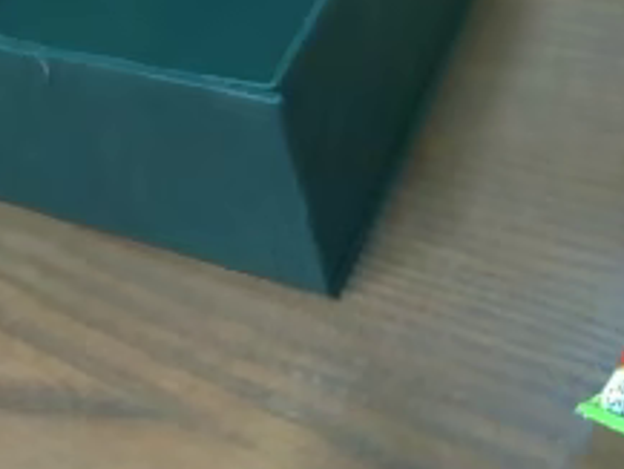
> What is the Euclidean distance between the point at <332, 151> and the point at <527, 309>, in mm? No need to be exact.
Straight line: 66 mm.
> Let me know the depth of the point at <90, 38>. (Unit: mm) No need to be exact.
Maybe 327 mm.
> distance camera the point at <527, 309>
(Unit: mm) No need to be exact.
Approximately 242 mm.
